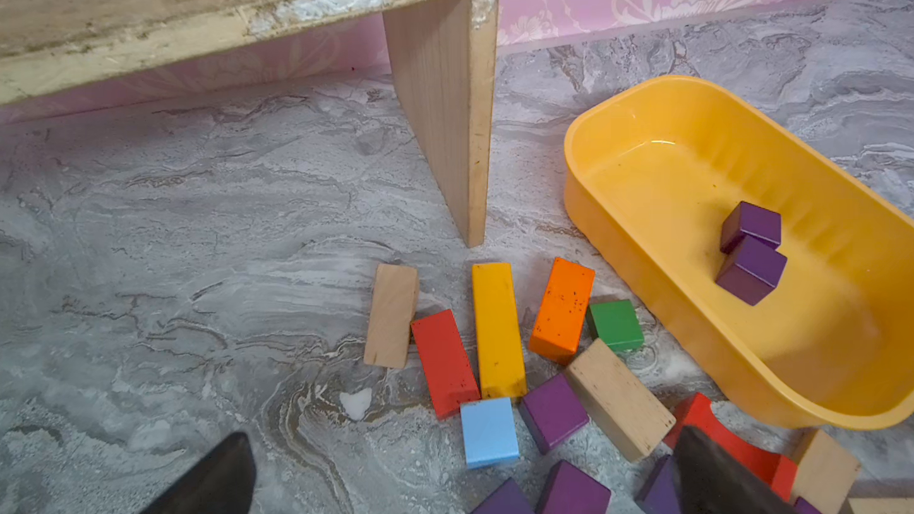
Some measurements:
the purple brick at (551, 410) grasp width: 3.3 cm.
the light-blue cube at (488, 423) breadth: 3.0 cm.
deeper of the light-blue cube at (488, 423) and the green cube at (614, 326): The green cube.
